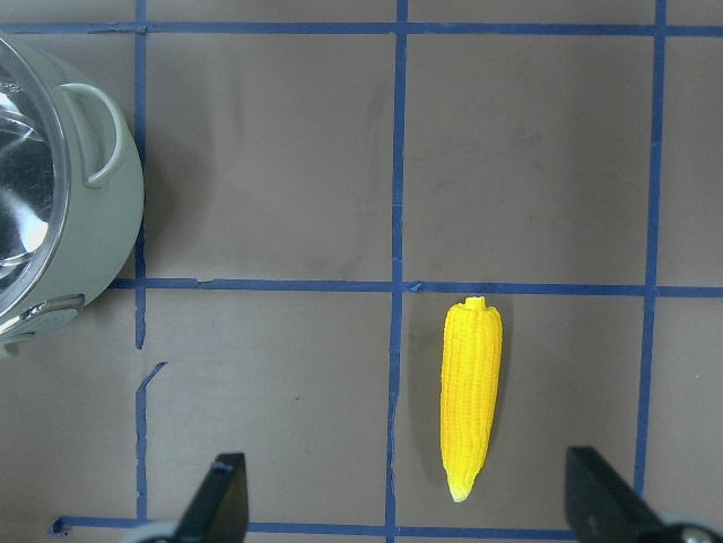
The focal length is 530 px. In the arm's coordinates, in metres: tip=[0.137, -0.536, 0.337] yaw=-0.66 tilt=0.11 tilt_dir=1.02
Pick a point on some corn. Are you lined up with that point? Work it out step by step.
Corn: pixel (472, 325)
Where the gripper would land: (384, 335)
Gap right in the image ≈ 0.076 m
Gap up in the image ≈ 0.013 m
Image right, in the arm's axes = (cos(yaw), sin(yaw)) = (cos(-0.66), sin(-0.66)) = (0.790, -0.613)
Image up, in the arm's axes = (-sin(yaw), cos(yaw)) = (0.613, 0.790)
Move = gap right × image right + gap up × image up = 0.076 × (0.790, -0.613) + 0.013 × (0.613, 0.790) = (0.068, -0.036) m
New position = tip + move = (0.137, -0.536) + (0.068, -0.036) = (0.205, -0.572) m
Distance to move = √(0.068² + (-0.036)²) = 0.077 m
Lined up (within 0.02 m)? 0.077 ≥ 0.02, so no
